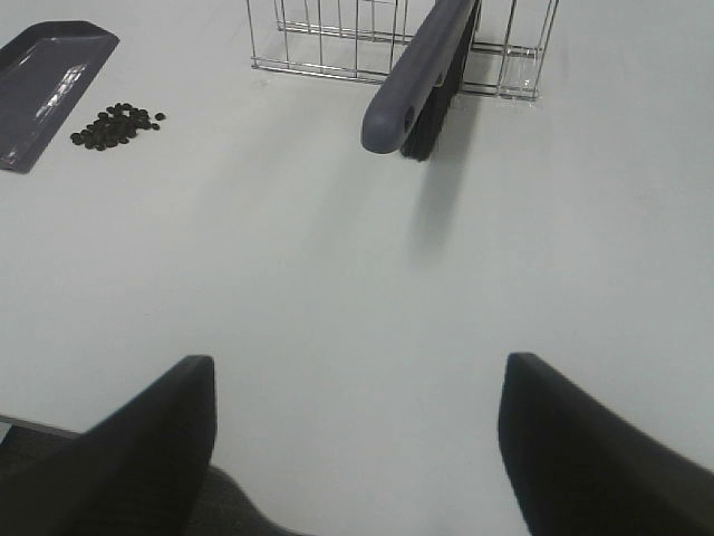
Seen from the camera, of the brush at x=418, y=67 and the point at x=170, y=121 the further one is the point at x=170, y=121.
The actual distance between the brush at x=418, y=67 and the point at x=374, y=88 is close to 0.222 m.
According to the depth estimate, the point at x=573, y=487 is 0.088 m from the camera.
